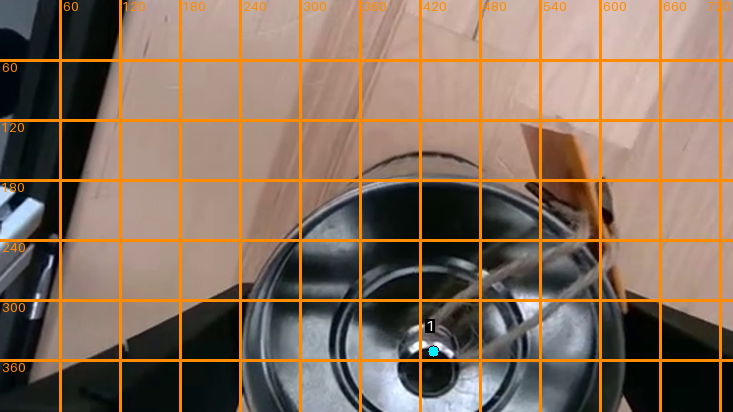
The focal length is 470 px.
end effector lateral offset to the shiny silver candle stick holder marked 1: 0.3 cm to the left
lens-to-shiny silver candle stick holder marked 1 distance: 8.4 cm
